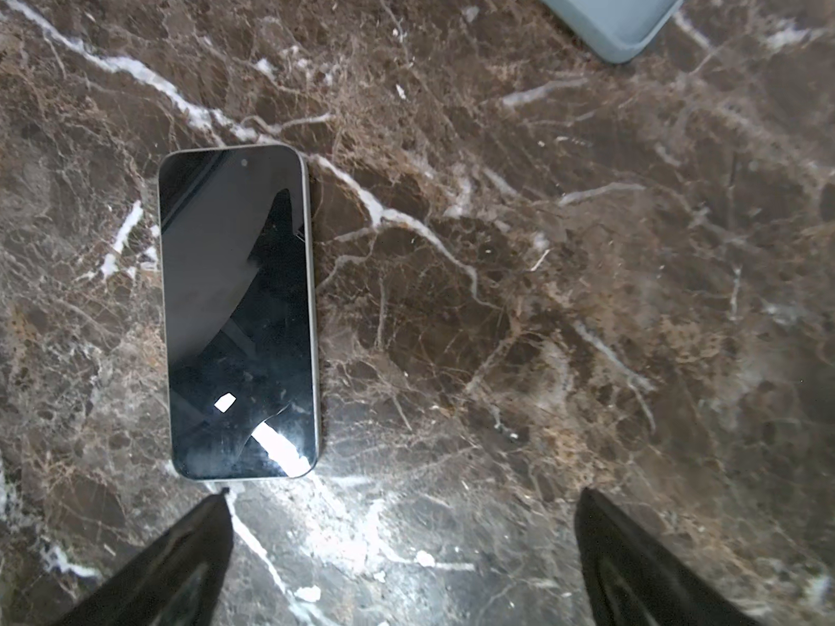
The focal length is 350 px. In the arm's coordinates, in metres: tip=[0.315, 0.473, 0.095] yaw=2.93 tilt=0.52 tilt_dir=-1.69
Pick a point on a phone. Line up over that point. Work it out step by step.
Phone: at (234, 194)
Spot straight below the gripper: (409, 430)
Offset right in the image: about -0.082 m
Offset up in the image: about 0.105 m
Image right, in the arm's axes = (cos(yaw), sin(yaw)) = (cos(2.93), sin(2.93)) = (-0.978, 0.210)
Image up, in the arm's axes = (-sin(yaw), cos(yaw)) = (-0.210, -0.978)
Move = offset right * image right + offset up * image up = -0.082 * (-0.978, 0.210) + 0.105 * (-0.210, -0.978) = (0.058, -0.120) m
Goal = tip + move = (0.315, 0.473) + (0.058, -0.120) = (0.373, 0.353) m
Length of the move = sqrt(0.058^2 + (-0.120)^2) = 0.133 m
Lined up before moving (within 0.02 m)? 0.133 >= 0.02, so no
